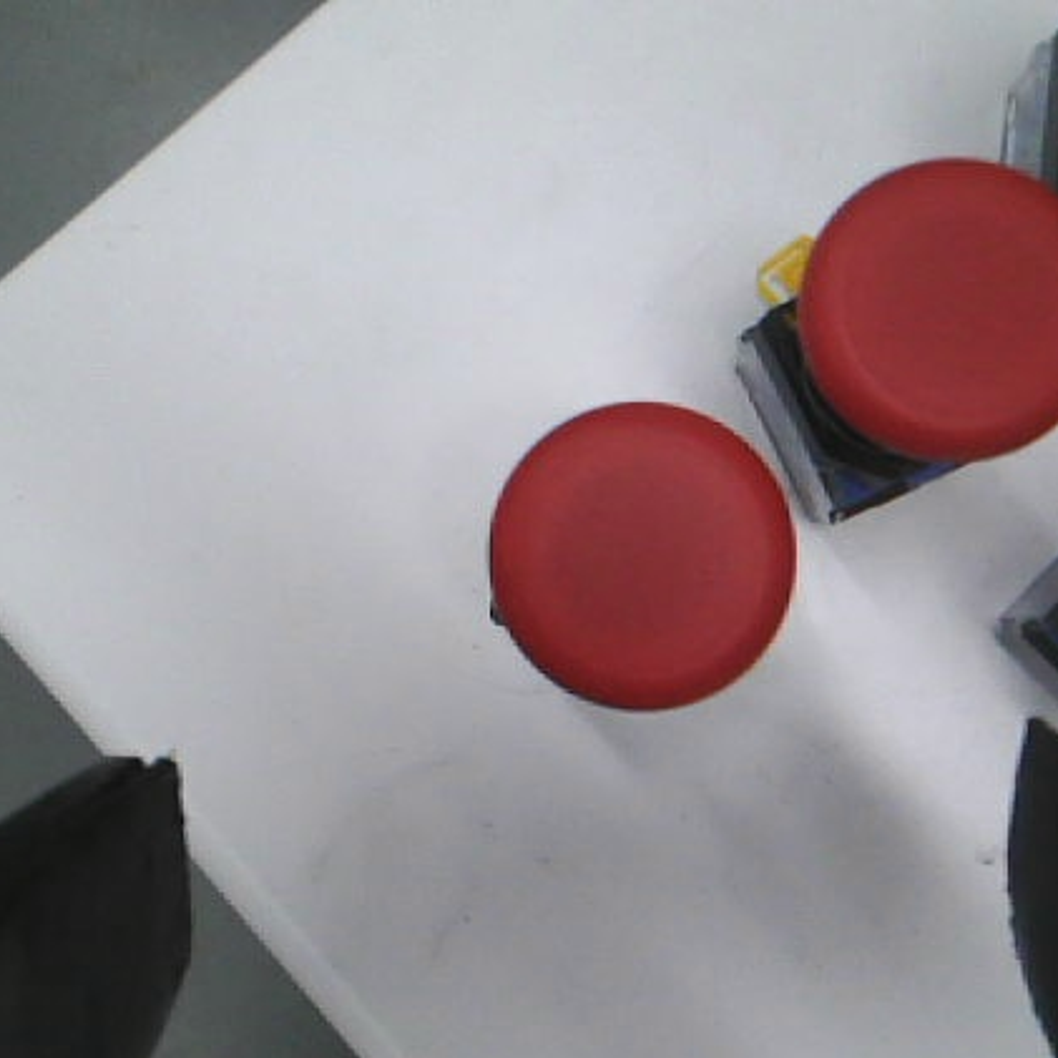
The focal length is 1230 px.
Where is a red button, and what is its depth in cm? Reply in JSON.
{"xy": [639, 526], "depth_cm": 15.3}
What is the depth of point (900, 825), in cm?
22.1
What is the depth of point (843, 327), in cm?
15.5
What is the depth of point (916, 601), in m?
0.225
